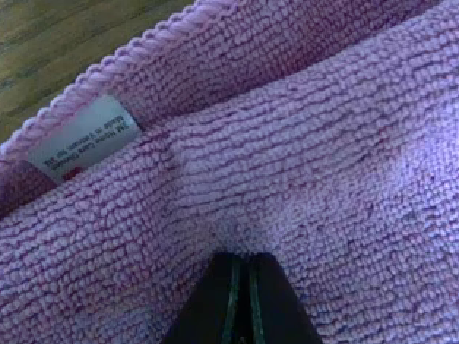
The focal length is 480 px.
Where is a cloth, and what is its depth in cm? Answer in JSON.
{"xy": [415, 106], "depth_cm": 8.1}
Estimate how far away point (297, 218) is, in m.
0.087
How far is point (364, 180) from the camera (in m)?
0.085
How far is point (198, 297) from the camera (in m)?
0.073
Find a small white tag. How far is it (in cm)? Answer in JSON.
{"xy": [97, 132], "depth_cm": 9.0}
